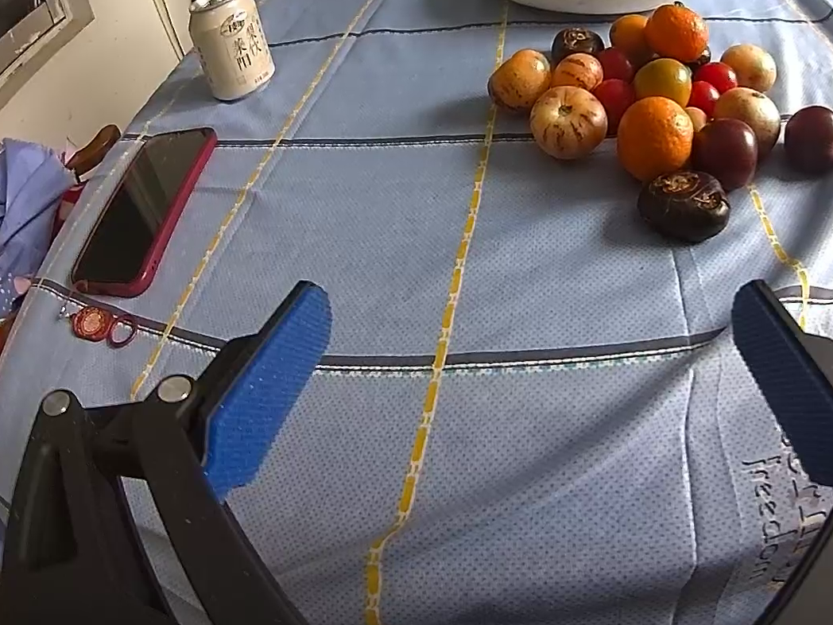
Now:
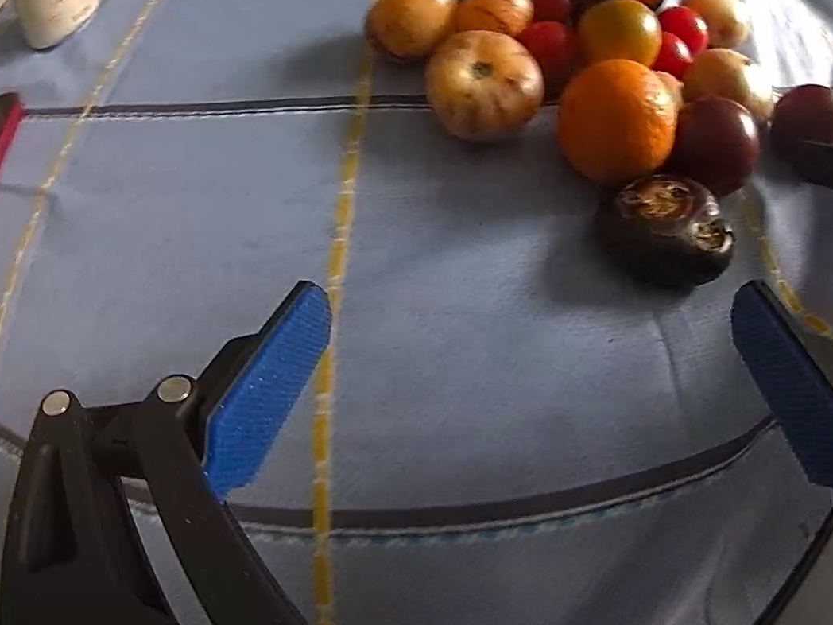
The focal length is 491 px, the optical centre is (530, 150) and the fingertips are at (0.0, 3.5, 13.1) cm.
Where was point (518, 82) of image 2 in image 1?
[589, 116]
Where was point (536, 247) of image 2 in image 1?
[598, 217]
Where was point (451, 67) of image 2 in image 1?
[545, 110]
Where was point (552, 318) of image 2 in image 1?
[603, 254]
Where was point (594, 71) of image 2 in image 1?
[635, 106]
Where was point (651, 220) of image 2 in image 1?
[669, 193]
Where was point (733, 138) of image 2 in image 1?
[736, 145]
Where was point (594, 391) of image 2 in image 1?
[625, 295]
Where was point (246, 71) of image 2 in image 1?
[402, 119]
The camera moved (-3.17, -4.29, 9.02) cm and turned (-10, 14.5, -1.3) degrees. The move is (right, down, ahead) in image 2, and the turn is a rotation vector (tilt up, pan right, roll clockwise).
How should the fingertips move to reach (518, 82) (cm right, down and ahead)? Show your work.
Match in image 1: (589, 116)
Lens distortion: small
Corrected for the turn = (589, 116) rotated by (10, -14.5, 1.3) degrees = (465, 27)
Shift in y = 27 − 82 = -55 px
Pixels from centre = 27 − 150 = -123 px
Depth = (focal length × move down − pixels from centre × move ahead) / shift = (491 × (-4.29) − (-123) × 9.02) / (-55) = (-2106.39 − (-1109.46)) / (-55) = -996.93 / (-55) = 18.1 cm
Right of the camera = (x − centre x) × depth / focal length = (518 − 530) × 18.1 / 491 = -0.4 cm
Down from the camera = (y − centre y) × depth / focal length = (82 − 150) × 18.1 / 491 = -2.5 cm
From the fingertips = (right, down, depth) − fingertips = (-0.4, -2.5, 18.1) − (0.0, 3.5, 13.1) = (-0.4, -6.0, 5.0) cm
Is that point where the fingertips would close? no
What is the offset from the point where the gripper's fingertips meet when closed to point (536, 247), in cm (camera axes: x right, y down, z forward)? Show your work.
Match in image 1: (598, 217)
Lens distortion: small
Corrected for the turn = (598, 217) rotated by (10, -14.5, 1.3) degrees = (472, 130)
Shift in y = 130 − 247 = -117 px
Pixels from centre = 130 − 150 = -20 px
Depth = (focal length × move down − pixels from centre × move ahead) / shift = (491 × (-4.29) − (-20) × 9.02) / (-117) = (-2106.39 − (-180.4)) / (-117) = -1925.99 / (-117) = 16.5 cm
Right of the camera = (x − centre x) × depth / focal length = (536 − 530) × 16.5 / 491 = 0.2 cm
Down from the camera = (y − centre y) × depth / focal length = (247 − 150) × 16.5 / 491 = 3.3 cm
From the fingertips = (right, down, depth) − fingertips = (0.2, 3.3, 16.5) − (0.0, 3.5, 13.1) = (0.2, -0.2, 3.4) cm
Is that point where the fingertips would close? no
